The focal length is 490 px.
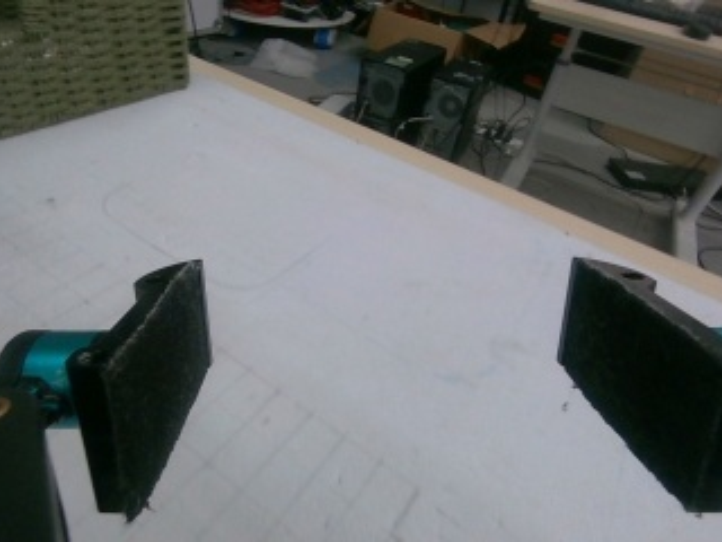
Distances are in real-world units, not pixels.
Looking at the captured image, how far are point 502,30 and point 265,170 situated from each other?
2.618m

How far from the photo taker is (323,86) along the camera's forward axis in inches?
95.16

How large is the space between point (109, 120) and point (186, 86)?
0.105 m

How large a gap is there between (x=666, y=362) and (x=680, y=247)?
1826mm

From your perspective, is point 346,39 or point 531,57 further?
point 346,39

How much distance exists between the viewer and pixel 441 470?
22.2 centimetres

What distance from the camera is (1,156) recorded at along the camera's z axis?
1.142 ft

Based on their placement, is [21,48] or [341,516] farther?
[21,48]

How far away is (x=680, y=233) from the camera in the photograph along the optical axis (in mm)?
1685

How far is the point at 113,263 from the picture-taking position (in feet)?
0.936

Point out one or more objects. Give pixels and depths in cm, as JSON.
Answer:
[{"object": "basket", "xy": [14, 77], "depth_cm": 35.4}, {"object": "mat", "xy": [307, 258], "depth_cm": 32.0}]

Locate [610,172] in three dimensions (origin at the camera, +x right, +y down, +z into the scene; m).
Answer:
(1.066, -0.422, 2.160)

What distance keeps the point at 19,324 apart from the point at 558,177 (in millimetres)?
2108

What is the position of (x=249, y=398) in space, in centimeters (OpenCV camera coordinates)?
(-5.4, 6.1, 23.2)

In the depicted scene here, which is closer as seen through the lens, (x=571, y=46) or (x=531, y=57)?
(x=571, y=46)

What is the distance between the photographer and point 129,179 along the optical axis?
354mm

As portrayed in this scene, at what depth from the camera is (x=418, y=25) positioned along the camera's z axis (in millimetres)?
2504

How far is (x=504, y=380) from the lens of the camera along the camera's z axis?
27.0 cm
